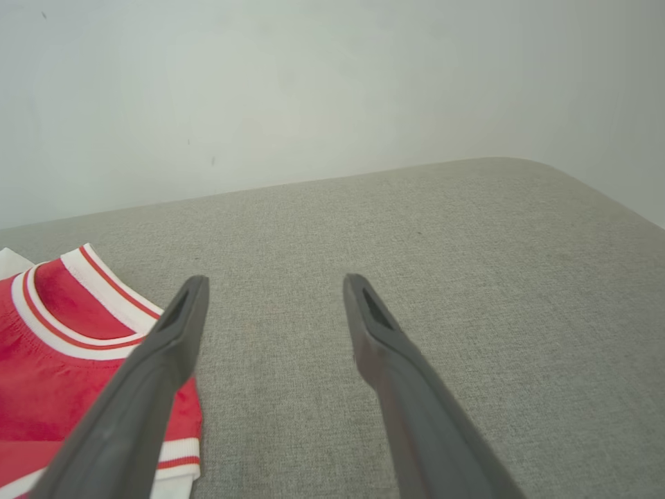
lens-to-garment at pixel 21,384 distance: 6.5 inches
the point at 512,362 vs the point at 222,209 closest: The point at 512,362
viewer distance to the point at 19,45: 15.8 inches
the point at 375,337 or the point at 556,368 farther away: The point at 556,368
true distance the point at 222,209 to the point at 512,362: 11.4 inches
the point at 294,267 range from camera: 10.1 inches
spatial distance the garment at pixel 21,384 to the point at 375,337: 8.2 inches
